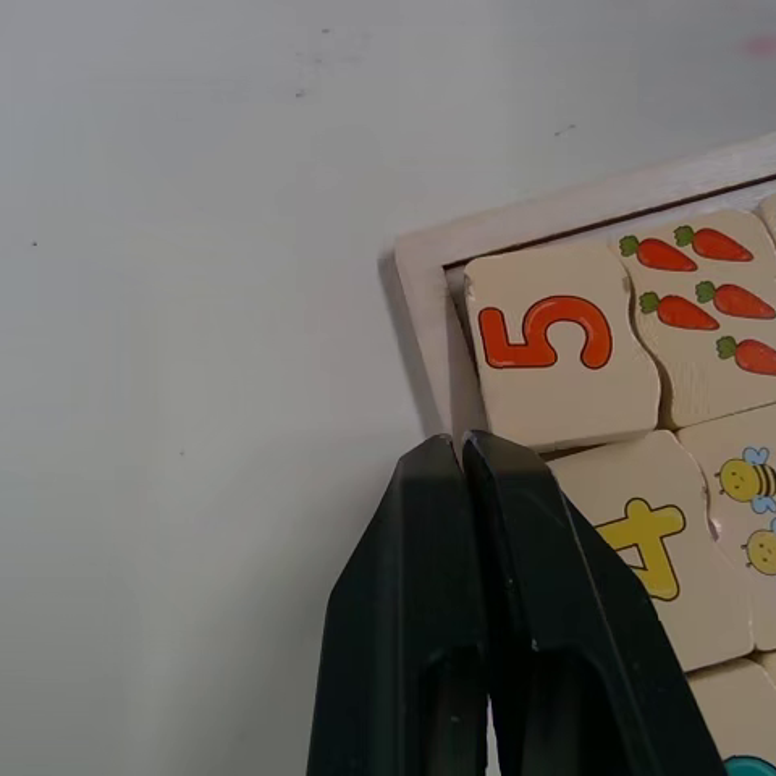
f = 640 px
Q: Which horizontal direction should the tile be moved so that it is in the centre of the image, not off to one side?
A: left
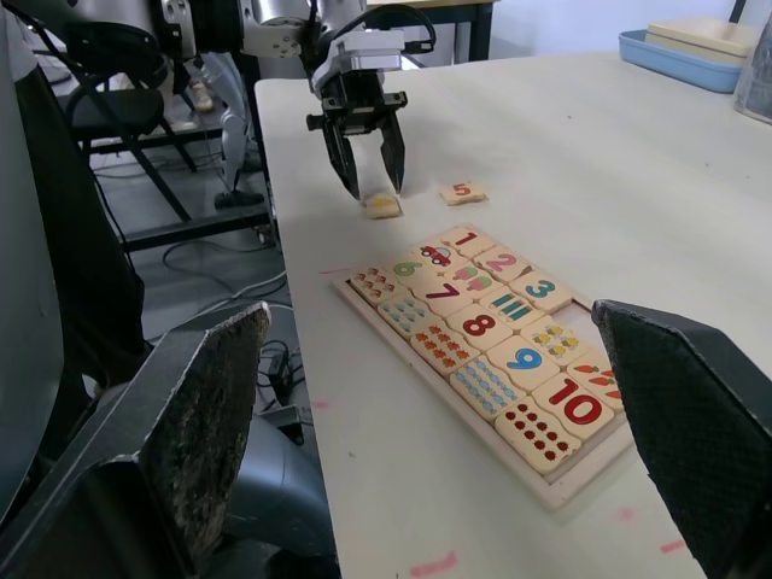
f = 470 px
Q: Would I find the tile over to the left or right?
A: right
